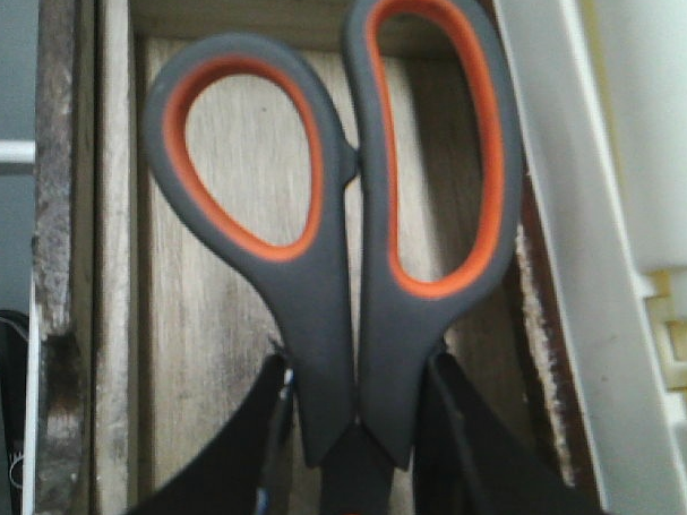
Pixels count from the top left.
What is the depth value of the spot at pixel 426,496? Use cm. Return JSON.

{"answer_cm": 7.0}

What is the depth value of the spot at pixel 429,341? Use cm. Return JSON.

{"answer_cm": 11.1}

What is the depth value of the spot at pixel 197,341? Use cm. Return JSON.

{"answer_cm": 20.6}

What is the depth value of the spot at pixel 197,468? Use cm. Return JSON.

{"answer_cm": 7.7}

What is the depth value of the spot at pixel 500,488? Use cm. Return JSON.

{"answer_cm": 7.0}

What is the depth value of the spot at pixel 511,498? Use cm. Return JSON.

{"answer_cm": 6.8}

